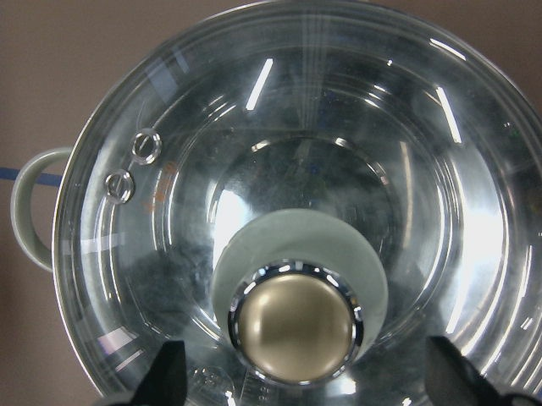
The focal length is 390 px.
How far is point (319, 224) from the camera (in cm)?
14.4
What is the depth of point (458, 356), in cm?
12.6
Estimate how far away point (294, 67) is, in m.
0.205
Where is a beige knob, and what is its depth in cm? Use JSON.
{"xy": [296, 320], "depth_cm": 12.2}
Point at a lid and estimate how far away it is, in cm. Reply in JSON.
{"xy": [347, 110], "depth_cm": 23.9}
